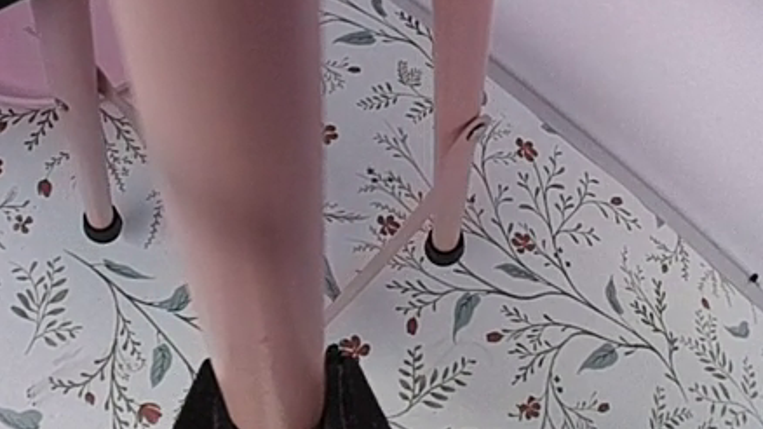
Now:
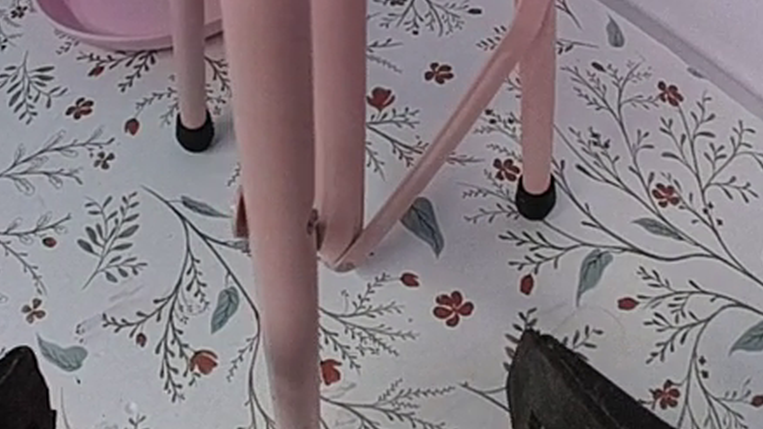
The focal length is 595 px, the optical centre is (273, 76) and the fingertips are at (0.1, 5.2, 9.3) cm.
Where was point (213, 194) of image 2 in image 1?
[132, 256]
